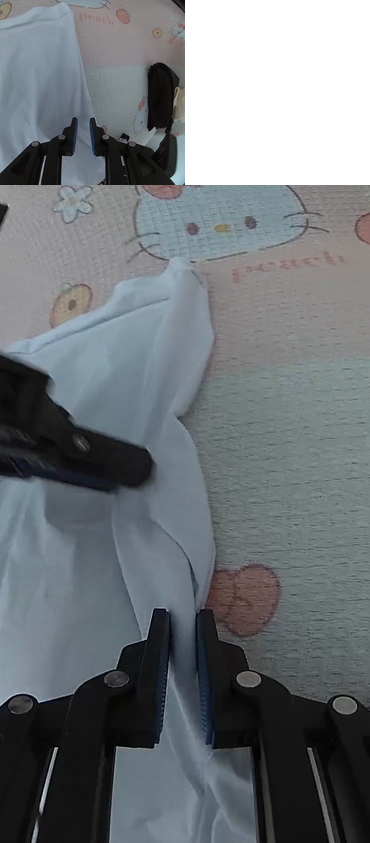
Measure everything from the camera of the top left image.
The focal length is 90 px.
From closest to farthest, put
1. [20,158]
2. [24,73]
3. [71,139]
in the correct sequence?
1. [20,158]
2. [71,139]
3. [24,73]

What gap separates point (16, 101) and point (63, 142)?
92mm

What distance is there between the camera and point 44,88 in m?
0.107

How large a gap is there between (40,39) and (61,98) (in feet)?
0.332

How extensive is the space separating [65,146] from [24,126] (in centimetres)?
8.3

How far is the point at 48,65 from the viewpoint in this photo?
0.357ft

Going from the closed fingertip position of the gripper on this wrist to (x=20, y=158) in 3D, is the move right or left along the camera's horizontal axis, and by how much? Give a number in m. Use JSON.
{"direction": "left", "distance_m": 0.040}

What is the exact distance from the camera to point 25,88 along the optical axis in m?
0.096

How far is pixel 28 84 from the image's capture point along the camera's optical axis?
3.83 inches

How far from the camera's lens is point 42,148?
0.055 m

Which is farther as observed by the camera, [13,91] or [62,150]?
[13,91]

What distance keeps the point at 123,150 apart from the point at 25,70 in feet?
0.494

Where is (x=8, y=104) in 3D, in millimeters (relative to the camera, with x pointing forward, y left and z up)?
(82, 119, -16)

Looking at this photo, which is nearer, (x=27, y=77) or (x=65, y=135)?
(x=65, y=135)

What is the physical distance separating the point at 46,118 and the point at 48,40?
0.392ft

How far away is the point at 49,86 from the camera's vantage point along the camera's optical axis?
111mm

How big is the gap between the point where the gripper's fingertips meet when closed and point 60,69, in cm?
8.2

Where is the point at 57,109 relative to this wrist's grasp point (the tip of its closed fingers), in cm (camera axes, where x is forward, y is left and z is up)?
(-0.8, 3.7, 1.6)

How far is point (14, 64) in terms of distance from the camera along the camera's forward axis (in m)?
0.086

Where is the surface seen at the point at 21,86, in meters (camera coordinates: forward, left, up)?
(0.093, 0.098, 0.010)

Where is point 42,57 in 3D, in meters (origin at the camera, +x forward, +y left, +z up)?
(0.104, 0.070, 0.052)

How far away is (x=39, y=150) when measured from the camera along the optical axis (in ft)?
0.170

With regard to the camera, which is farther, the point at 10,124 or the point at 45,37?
the point at 45,37

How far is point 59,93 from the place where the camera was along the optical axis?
119 millimetres

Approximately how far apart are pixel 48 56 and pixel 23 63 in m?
0.040

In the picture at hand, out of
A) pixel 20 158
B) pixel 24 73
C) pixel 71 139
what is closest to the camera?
pixel 20 158
